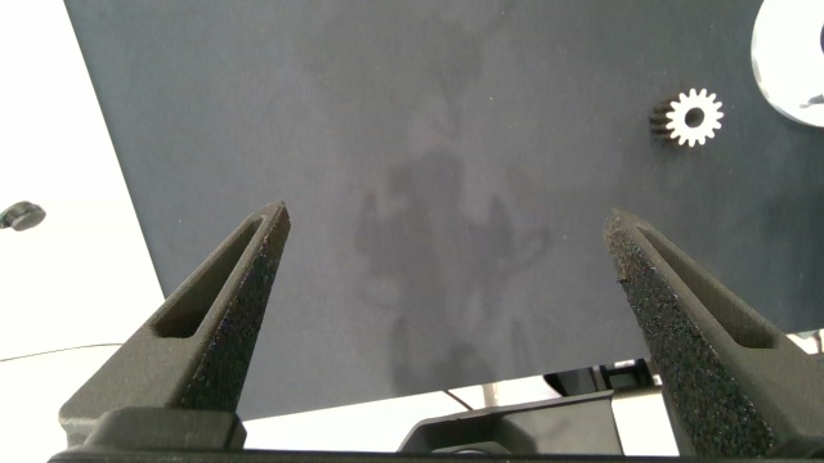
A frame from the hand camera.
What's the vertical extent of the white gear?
26 mm
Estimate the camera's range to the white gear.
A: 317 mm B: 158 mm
A: 317 mm
